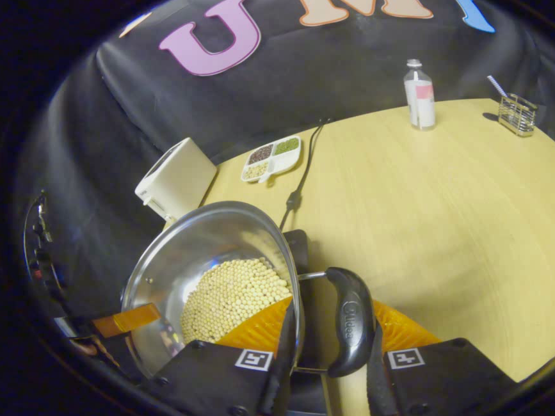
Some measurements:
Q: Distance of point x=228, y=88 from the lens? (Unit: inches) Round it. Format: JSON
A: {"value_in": 18}
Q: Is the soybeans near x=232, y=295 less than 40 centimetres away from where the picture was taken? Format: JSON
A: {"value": true}
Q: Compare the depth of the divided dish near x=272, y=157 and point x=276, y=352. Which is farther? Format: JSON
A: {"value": "divided dish near x=272, y=157"}
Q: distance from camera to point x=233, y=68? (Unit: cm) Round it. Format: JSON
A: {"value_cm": 41}
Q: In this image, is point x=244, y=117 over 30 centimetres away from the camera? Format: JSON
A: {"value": true}
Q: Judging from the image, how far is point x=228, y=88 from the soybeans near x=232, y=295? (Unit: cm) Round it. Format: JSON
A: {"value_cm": 54}
